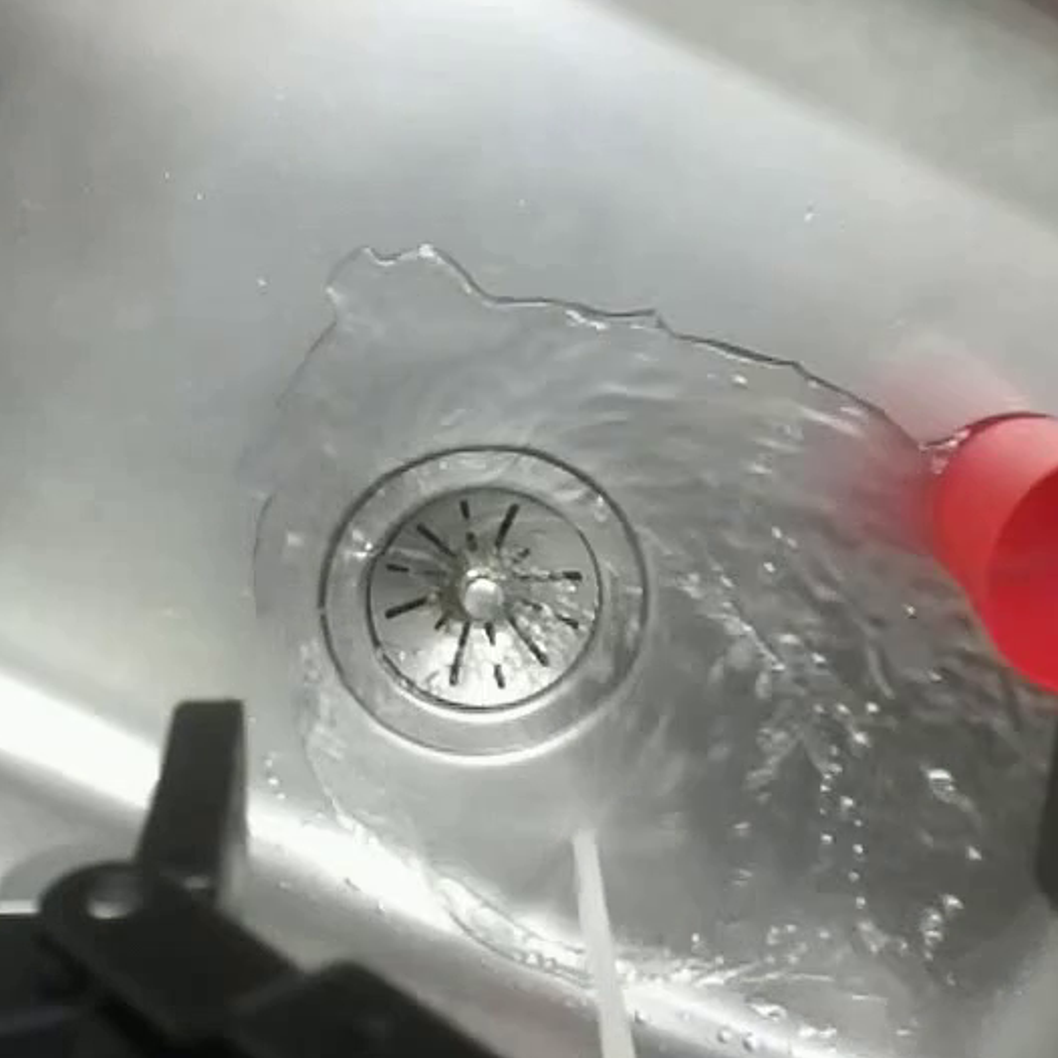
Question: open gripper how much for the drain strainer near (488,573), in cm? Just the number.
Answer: 11.0

